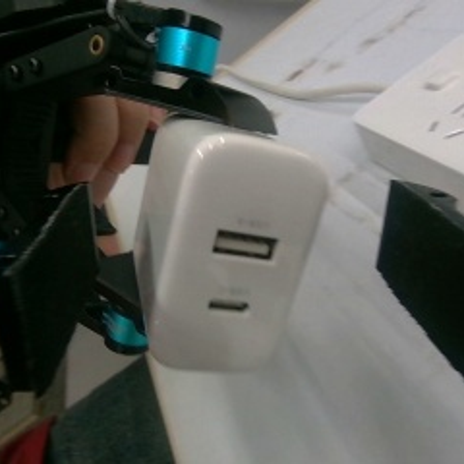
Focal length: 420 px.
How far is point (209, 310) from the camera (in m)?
0.09
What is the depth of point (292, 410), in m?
0.18
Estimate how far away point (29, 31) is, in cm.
13.0
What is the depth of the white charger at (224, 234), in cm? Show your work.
Actual size ≈ 5.1 cm
Edge pixels: (193, 367), (249, 134)
Size in the image = √((249 − 193)² + (367 − 134)²) = 240 px
Distance from the camera = focal length × actual size ÷ size in the image = 420 × 5.1 ÷ 240 = 8.9 cm
